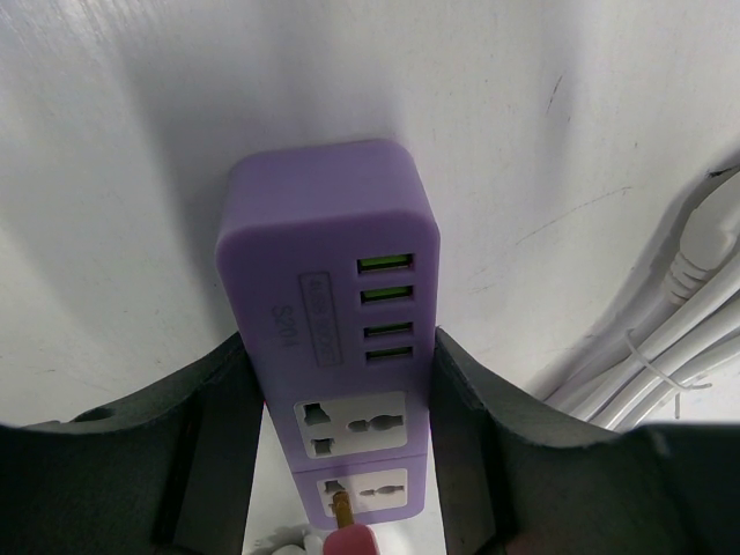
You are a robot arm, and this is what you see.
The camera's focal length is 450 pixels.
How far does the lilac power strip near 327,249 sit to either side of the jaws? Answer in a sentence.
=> To be in line with the lilac power strip near 327,249, the fingertips should slide 2 mm to the left.
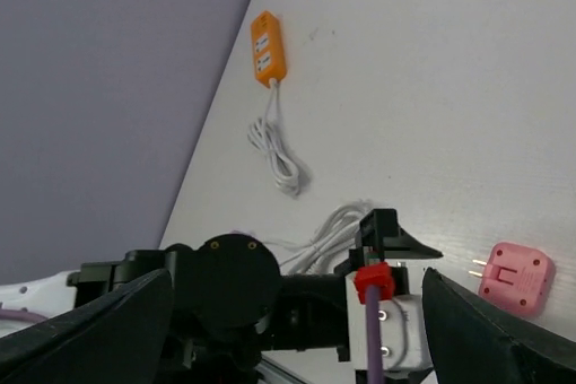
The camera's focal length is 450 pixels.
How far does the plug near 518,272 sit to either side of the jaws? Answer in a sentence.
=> To be in line with the plug near 518,272, the fingertips should slide 203 mm to the right.
